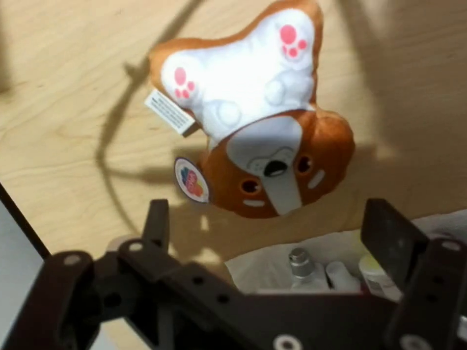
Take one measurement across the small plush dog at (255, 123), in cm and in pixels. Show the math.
Actual size ≈ 11.8 cm
Endpoints: (233, 34), (279, 215)
Size in the image = √((279 − 233)² + (215 − 34)²) = 187 px
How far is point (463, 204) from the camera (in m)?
0.272
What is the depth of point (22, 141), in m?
0.310
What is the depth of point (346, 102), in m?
0.251
